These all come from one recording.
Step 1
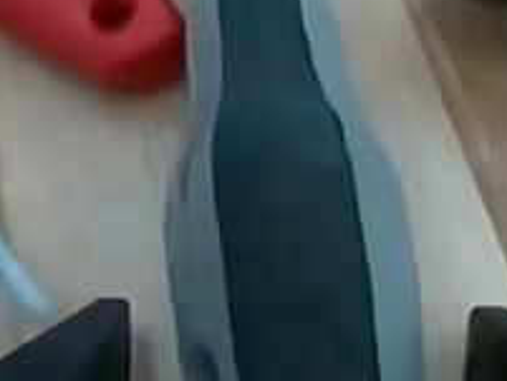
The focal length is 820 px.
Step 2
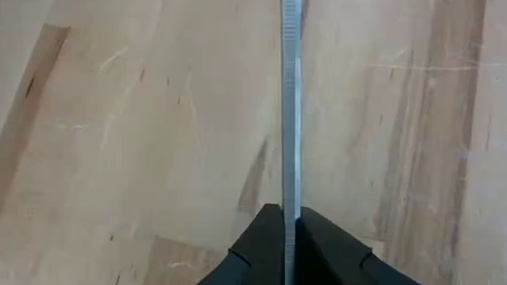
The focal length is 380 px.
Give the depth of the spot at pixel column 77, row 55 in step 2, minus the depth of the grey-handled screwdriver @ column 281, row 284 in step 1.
30 mm.
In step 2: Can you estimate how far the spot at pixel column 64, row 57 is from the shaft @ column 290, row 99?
72 mm.
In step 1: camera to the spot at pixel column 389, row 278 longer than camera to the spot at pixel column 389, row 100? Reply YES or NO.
NO.
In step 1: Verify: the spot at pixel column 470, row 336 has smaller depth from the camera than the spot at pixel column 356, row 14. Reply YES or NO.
YES.
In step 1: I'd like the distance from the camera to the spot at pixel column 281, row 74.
101 mm.
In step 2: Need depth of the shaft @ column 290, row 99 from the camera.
109 mm.
